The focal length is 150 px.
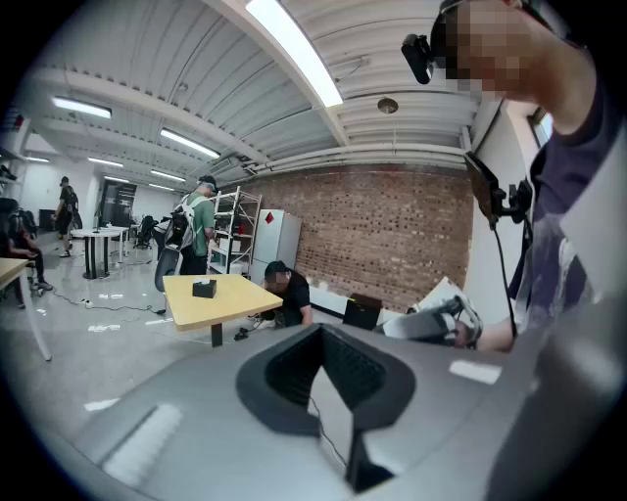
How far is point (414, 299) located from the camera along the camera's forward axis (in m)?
1.76

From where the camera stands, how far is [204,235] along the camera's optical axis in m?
1.32

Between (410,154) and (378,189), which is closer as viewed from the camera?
(410,154)

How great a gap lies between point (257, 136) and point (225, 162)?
4.016 feet

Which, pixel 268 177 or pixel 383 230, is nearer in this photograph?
pixel 383 230

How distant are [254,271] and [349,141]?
2696 mm

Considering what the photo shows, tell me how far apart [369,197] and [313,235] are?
1119 mm

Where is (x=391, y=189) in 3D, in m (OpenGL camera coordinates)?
(1.104, 0.900, -1.963)

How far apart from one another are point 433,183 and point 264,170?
3223 millimetres

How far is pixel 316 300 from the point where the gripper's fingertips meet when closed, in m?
2.49

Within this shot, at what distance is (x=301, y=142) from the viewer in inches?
93.70

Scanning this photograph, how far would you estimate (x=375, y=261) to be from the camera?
2.05 m

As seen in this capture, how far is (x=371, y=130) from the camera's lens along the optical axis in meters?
1.76

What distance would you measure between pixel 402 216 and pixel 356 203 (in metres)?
0.73

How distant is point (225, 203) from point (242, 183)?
0.79 m

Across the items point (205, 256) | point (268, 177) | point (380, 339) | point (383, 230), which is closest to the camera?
point (380, 339)

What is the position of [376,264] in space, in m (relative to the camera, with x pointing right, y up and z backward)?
(0.867, -0.216, -2.043)

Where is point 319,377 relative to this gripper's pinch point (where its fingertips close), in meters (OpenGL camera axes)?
(0.019, -1.068, -0.948)

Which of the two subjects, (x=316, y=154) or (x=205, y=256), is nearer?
(x=205, y=256)

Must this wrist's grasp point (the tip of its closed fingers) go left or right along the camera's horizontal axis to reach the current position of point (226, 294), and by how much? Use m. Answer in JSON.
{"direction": "left", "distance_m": 0.557}

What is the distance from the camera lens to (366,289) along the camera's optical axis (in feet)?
6.86

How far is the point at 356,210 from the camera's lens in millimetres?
2222

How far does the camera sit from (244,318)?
1.72 m

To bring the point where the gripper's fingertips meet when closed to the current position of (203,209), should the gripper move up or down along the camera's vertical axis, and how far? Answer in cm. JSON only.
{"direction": "up", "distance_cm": 44.6}

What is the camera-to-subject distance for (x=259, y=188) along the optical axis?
11.021ft

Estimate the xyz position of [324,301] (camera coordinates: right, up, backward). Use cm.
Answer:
(13.4, -87.5, -239.1)

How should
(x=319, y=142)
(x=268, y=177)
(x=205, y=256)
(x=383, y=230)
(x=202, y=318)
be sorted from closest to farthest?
(x=202, y=318), (x=205, y=256), (x=383, y=230), (x=319, y=142), (x=268, y=177)
